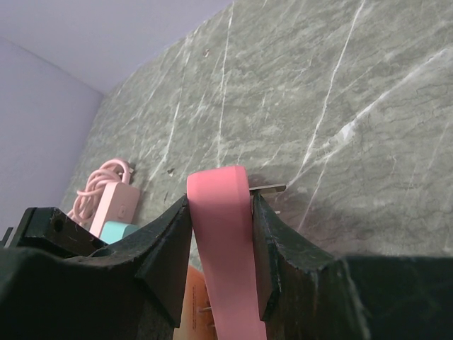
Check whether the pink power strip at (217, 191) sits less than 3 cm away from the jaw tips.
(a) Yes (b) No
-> (a)
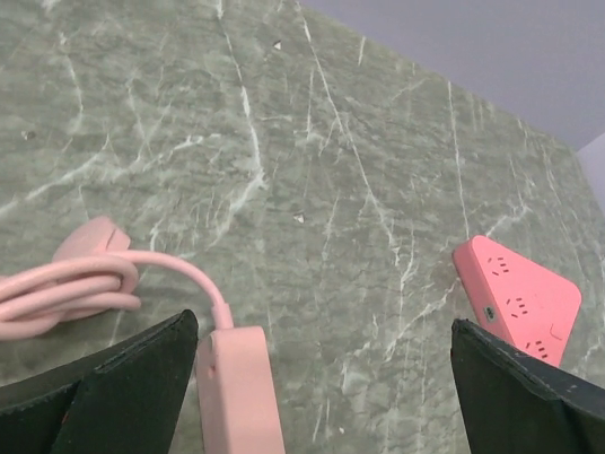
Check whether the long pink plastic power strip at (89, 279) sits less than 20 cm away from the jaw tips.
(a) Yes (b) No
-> (a)
